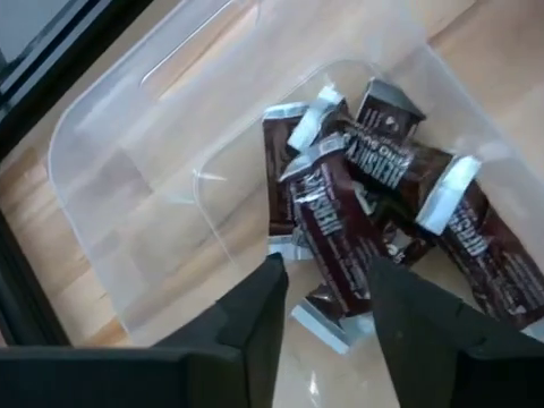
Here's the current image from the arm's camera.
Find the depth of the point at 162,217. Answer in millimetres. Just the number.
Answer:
217
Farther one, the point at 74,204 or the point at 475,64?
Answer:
point at 74,204
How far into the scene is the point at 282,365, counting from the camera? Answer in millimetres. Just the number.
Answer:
187
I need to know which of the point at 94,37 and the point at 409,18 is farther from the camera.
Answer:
point at 94,37
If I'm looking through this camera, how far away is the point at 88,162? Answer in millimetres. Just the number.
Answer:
237
